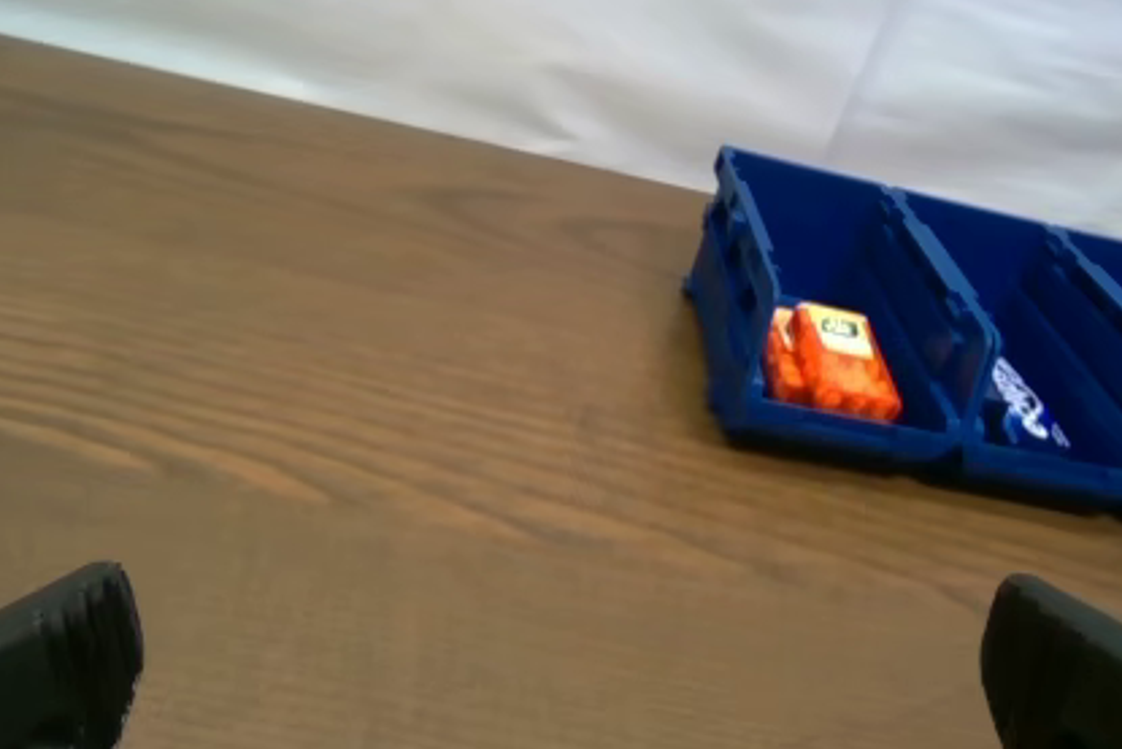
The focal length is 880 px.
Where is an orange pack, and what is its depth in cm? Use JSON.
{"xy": [842, 363], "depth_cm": 38.4}
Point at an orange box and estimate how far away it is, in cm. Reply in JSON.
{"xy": [788, 390], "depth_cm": 38.2}
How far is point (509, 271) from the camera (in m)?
0.473
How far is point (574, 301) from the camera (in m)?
0.464
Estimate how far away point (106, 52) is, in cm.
57.4
